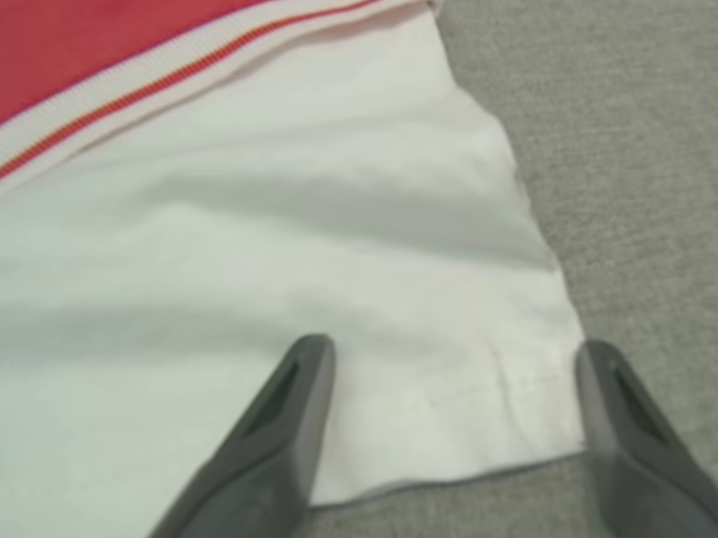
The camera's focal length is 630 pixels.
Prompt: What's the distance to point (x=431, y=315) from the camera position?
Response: About 10.5 centimetres.

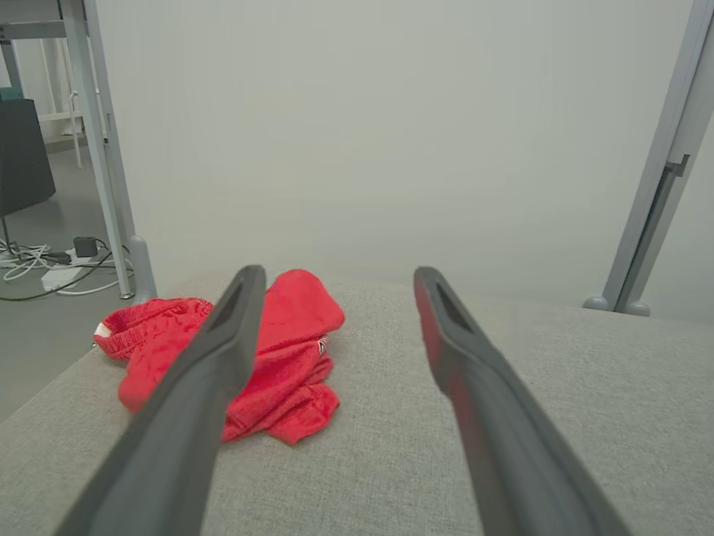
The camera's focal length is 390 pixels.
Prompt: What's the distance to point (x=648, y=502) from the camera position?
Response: About 22.9 centimetres.

